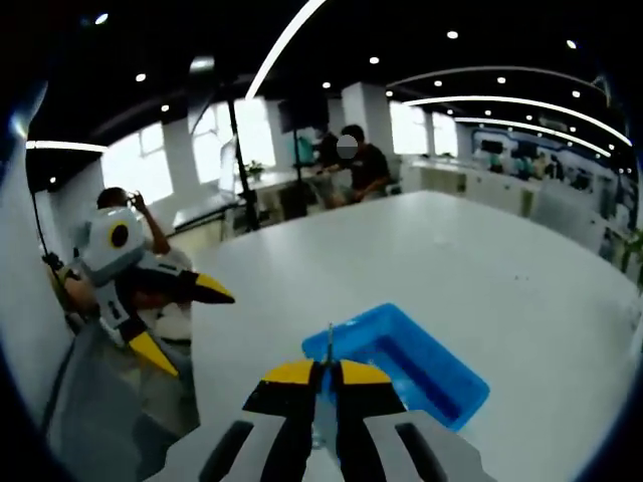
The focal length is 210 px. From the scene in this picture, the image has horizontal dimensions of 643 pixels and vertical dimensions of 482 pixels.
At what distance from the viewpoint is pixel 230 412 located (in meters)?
0.18

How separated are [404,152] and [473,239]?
487.2cm

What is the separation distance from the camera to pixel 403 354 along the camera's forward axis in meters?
0.23

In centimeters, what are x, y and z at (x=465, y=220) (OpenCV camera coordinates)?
(49.6, -12.7, 62.5)

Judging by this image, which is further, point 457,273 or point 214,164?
point 214,164

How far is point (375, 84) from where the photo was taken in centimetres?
288.4

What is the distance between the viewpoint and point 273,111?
332.5 cm

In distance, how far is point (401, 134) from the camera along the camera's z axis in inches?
165.98

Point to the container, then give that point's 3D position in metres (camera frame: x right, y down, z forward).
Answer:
[422,367], at (0.114, 0.129, 0.206)

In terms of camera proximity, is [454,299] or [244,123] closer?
[454,299]

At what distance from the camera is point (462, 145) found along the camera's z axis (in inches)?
186.38

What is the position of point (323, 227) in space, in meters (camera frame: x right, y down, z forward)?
(-0.006, -0.093, 0.680)

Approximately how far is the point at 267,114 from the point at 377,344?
4305 mm

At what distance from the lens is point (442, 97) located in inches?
127.81

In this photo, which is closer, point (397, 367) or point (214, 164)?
point (397, 367)

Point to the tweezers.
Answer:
(328,388)

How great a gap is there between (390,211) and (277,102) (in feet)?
12.93

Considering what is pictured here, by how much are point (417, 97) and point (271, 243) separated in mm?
5425

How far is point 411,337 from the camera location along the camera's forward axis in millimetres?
221
